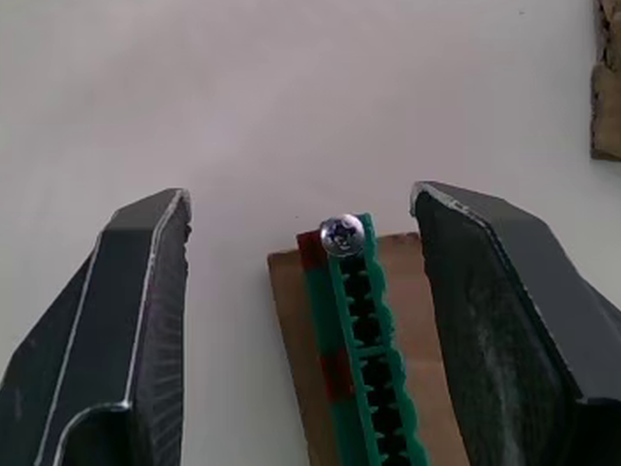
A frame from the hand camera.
The point at (x=428, y=436) nearer to the lens than the point at (x=539, y=240)? no
The point at (x=115, y=120) closer than 0.079 metres to the lens? no
Tell me the distance between the camera and the point at (x=189, y=380). Report lengths in metres. Tell me briefly. Somewhere near 0.116 metres.
Which of the point at (x=101, y=352) and the point at (x=29, y=240) is at the greater distance from the camera? Tell me briefly. The point at (x=29, y=240) is further.
Estimate the camera's range to the point at (x=238, y=229). Report lengths in metres. Tell me briefly. The point at (x=238, y=229) sits about 0.123 metres away.
